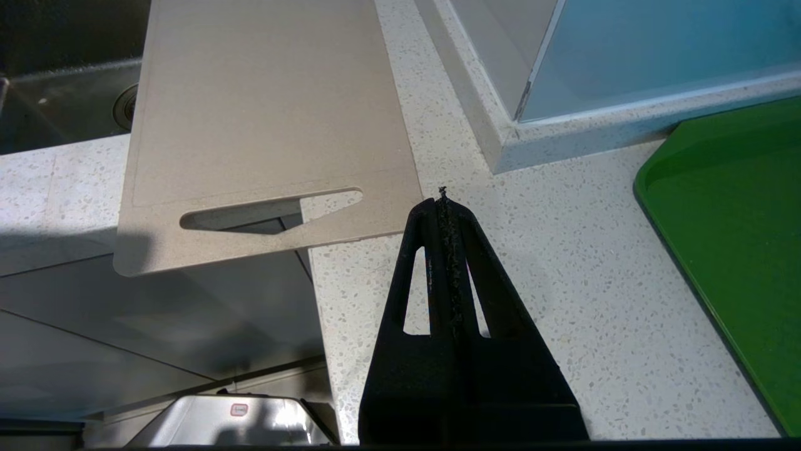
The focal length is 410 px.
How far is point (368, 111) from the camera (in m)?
0.397
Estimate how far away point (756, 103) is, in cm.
38.8
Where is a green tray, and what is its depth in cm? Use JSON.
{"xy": [738, 238], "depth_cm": 34.8}
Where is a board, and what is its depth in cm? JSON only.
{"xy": [262, 118], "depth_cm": 39.0}
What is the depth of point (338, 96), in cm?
40.5
